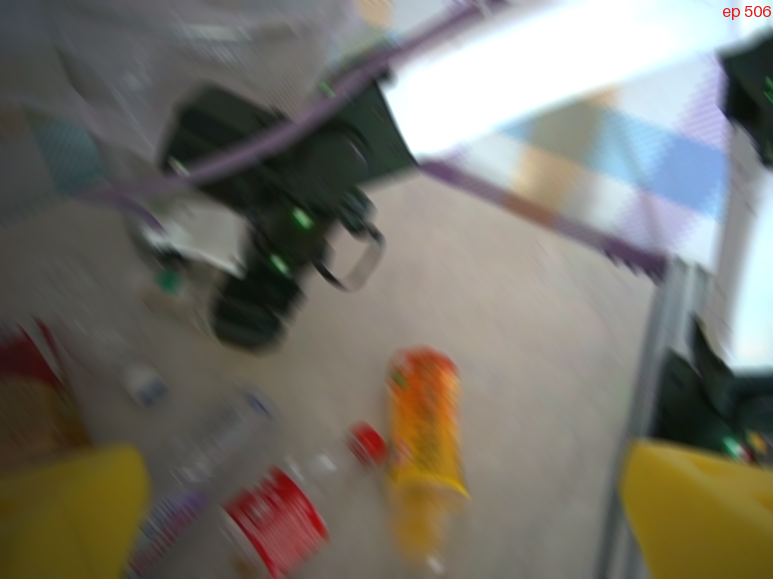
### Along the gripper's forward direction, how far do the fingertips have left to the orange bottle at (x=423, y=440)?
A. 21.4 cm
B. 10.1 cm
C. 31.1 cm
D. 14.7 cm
A.

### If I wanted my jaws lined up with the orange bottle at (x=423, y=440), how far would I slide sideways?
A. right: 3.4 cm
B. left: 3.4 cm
A.

